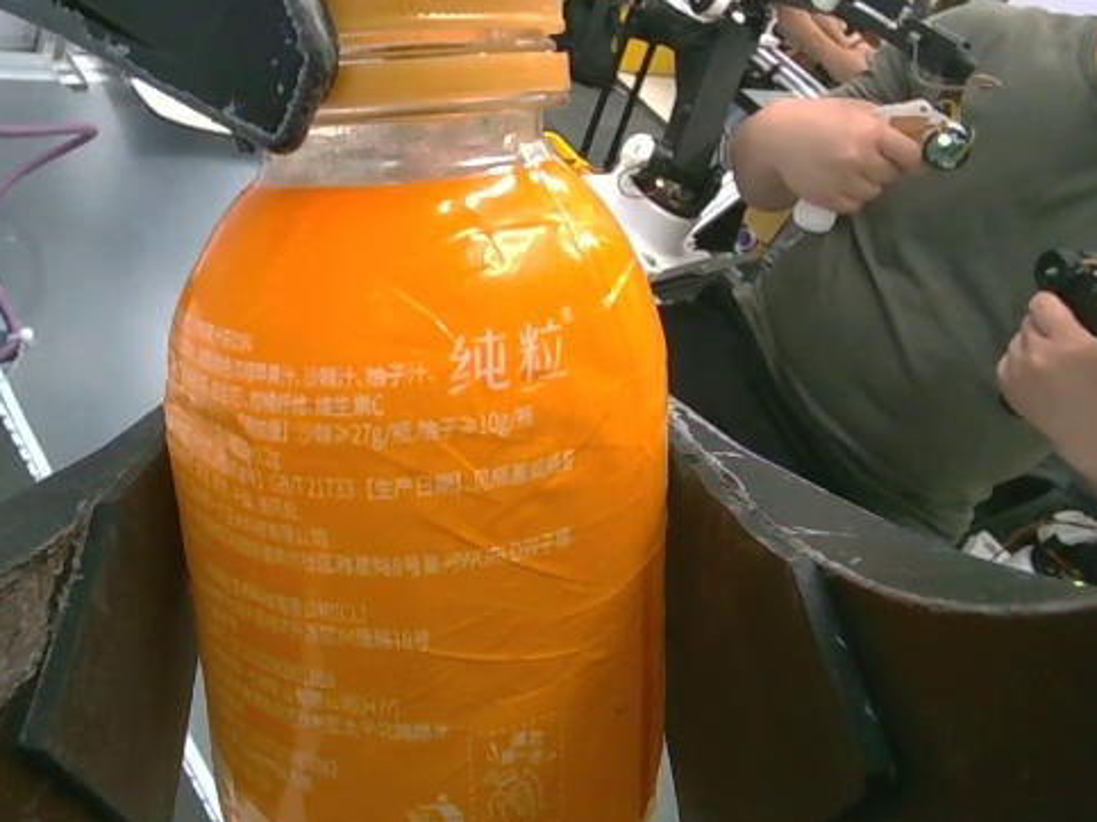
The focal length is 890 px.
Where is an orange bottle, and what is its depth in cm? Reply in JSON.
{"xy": [416, 389], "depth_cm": 9.3}
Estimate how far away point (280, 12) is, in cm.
8.8
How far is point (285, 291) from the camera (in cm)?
9.7
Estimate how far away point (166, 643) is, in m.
0.032
